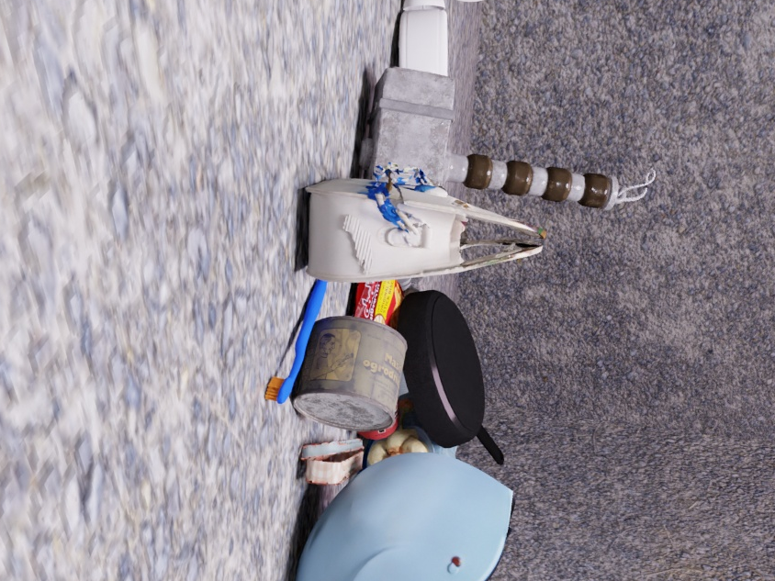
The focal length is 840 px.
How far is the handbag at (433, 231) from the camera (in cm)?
71.9
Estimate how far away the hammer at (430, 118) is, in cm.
90.9
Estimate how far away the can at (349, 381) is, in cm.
74.3
